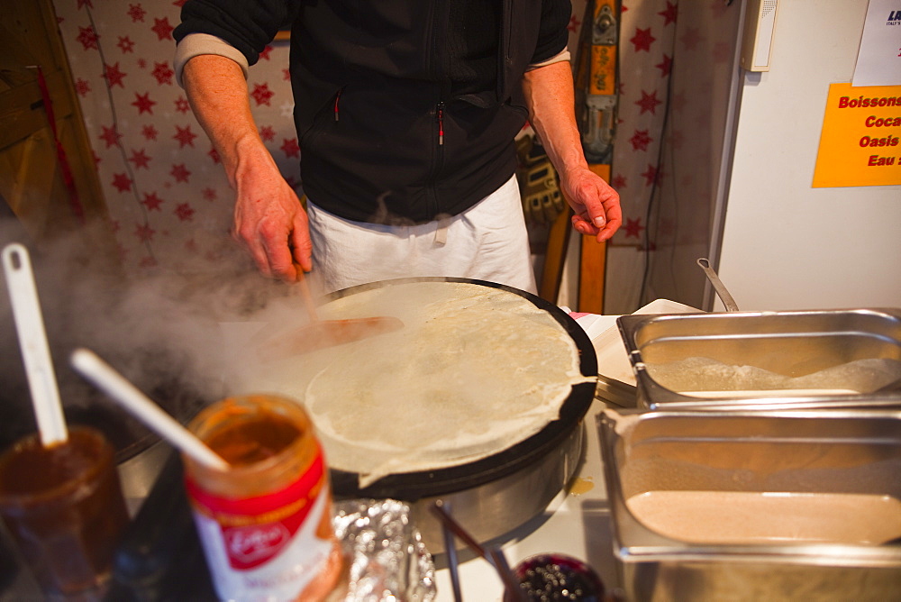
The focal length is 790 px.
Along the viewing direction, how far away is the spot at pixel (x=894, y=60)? 146.1 cm
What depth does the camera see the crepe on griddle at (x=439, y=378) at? 98.6 cm
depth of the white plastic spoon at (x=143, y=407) 56.6 cm
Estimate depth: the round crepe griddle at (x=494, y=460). 81.7 cm
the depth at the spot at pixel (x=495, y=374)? 98.8 cm
